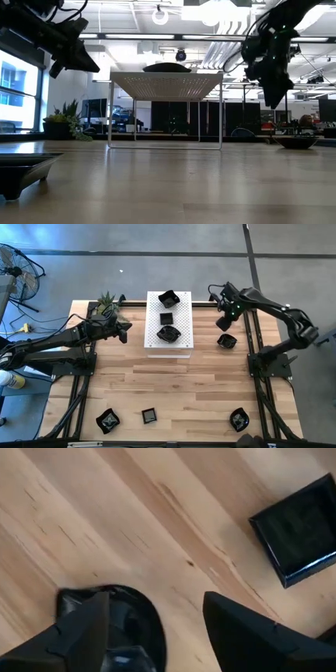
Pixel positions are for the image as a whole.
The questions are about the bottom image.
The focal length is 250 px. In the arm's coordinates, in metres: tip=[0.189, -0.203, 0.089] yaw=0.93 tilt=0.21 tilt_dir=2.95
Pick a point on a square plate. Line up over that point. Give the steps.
Square plate: at (308, 528)
Where the gripper would land: (160, 559)
Offset right in the image: about 0.109 m
Offset up in the image: about 0.028 m
Image right, in the arm's axes = (cos(yaw), sin(yaw)) = (cos(0.93), sin(0.93)) = (0.598, 0.802)
Image up, in the arm's axes = (-sin(yaw), cos(yaw)) = (-0.802, 0.598)
Move = offset right * image right + offset up * image up = 0.109 * (0.598, 0.802) + 0.028 * (-0.802, 0.598) = (0.043, 0.104) m
New position = tip + move = (0.189, -0.203) + (0.043, 0.104) = (0.232, -0.099) m
Length of the move = sqrt(0.043^2 + 0.104^2) = 0.113 m
Lined up before moving (within 0.02 m)? 0.113 >= 0.02, so no
